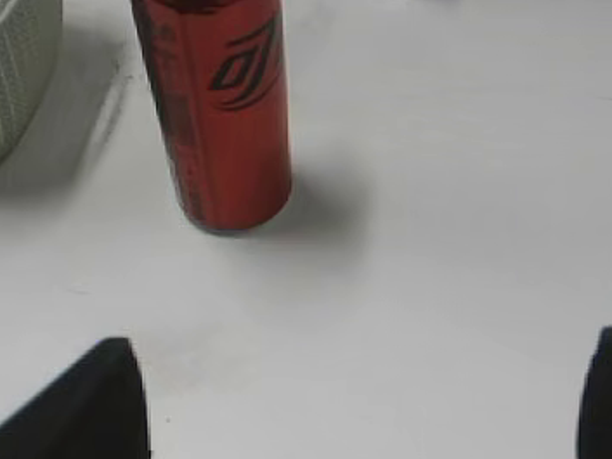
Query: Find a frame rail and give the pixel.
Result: The camera can't see the frame rail from here.
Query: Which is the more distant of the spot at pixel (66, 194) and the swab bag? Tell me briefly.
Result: I'd need a view that shows the swab bag, and this one doesn't.
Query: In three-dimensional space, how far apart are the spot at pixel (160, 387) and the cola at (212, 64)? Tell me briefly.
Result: approx 0.126 m
